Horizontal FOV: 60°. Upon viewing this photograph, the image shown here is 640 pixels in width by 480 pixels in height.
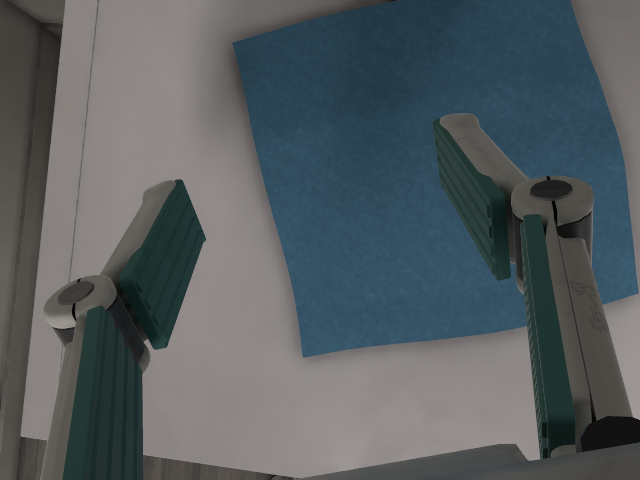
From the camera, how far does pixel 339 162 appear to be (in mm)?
264

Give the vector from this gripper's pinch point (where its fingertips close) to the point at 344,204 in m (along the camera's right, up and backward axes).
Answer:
(0.014, 0.006, -0.092)

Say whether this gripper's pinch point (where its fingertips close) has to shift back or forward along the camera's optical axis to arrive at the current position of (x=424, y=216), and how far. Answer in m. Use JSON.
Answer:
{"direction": "forward", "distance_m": 0.088}

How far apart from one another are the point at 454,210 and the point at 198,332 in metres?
0.14

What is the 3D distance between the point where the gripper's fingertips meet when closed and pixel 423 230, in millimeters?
102

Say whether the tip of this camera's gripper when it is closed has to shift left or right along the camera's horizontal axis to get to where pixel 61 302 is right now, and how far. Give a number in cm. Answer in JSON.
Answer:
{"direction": "left", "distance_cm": 5.9}

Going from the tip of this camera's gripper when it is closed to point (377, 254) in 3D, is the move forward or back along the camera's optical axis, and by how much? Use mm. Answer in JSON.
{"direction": "forward", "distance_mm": 90}

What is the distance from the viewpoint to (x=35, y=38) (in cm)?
138.8

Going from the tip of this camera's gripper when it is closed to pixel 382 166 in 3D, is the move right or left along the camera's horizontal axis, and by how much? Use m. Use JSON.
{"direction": "right", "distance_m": 0.032}

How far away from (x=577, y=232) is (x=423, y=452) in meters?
0.18

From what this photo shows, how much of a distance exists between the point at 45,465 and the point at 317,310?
0.567 ft

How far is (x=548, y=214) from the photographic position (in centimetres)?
11.5

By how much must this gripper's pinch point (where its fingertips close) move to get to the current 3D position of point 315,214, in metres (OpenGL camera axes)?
(0.000, 0.001, -0.093)

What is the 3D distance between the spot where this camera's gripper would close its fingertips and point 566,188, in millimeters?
77

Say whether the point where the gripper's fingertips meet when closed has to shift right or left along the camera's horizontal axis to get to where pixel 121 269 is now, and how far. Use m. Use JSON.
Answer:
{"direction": "left", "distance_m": 0.049}

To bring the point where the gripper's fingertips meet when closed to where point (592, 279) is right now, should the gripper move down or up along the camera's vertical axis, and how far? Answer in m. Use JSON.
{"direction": "down", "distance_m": 0.019}

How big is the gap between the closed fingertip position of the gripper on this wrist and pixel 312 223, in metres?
0.09

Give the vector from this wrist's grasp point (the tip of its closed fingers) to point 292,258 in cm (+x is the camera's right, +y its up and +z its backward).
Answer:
(-1.1, -2.1, -9.3)

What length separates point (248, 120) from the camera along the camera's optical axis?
0.27m

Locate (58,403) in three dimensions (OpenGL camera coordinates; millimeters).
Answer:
(-53, -33, -110)
